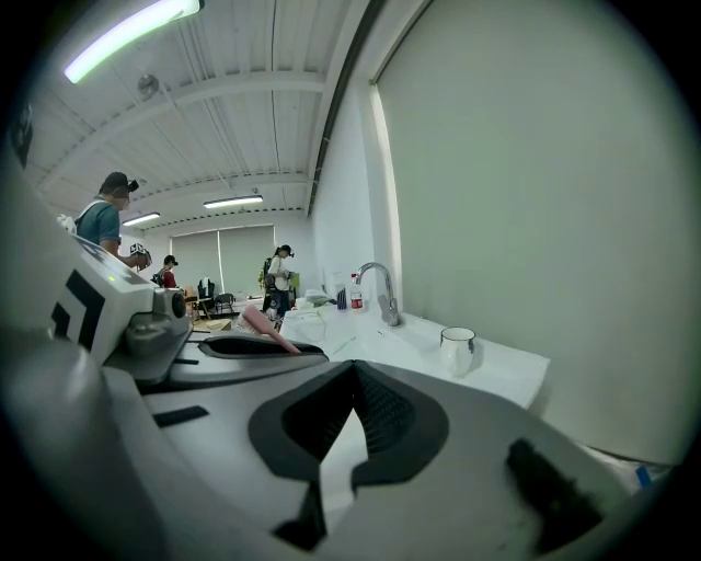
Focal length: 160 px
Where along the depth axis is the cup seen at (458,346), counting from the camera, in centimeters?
28.7 cm
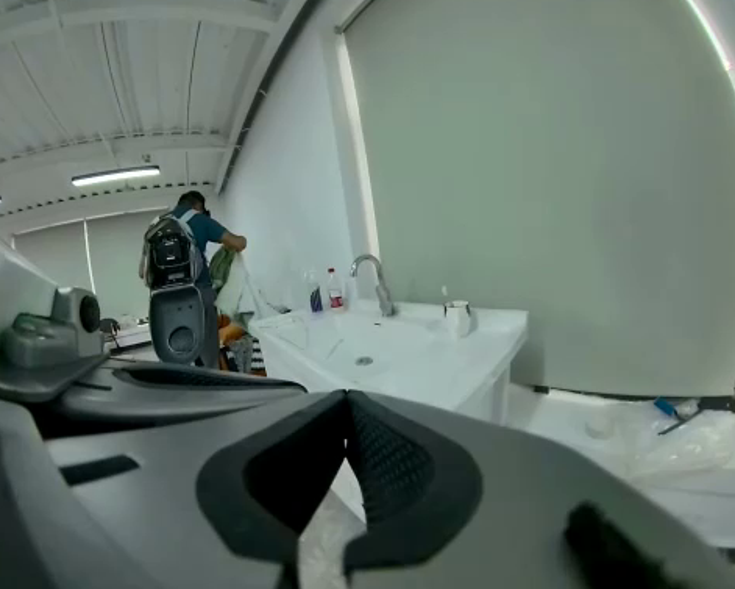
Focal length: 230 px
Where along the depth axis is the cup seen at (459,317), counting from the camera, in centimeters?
64.5 cm
